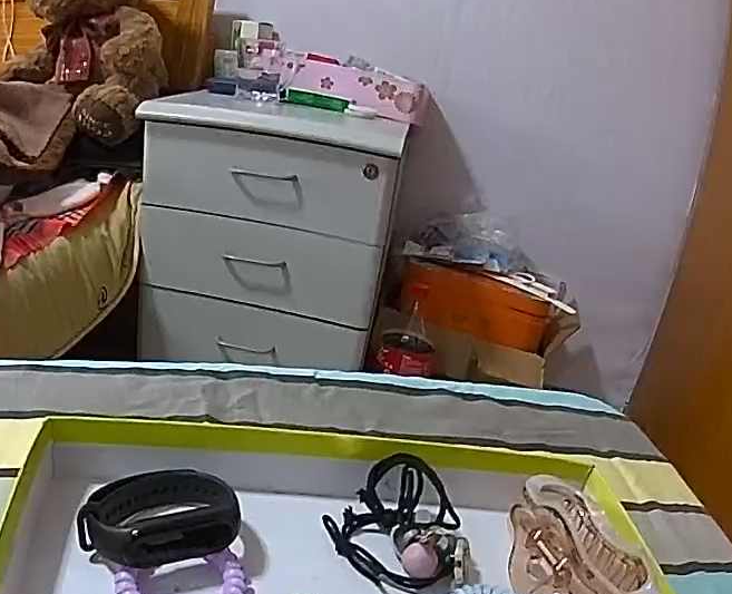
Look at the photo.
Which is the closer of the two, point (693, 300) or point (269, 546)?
point (269, 546)
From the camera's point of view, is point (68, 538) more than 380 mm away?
no
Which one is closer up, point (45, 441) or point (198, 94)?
point (45, 441)
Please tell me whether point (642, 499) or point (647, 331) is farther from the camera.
point (647, 331)
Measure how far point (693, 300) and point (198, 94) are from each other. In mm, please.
about 1001 mm
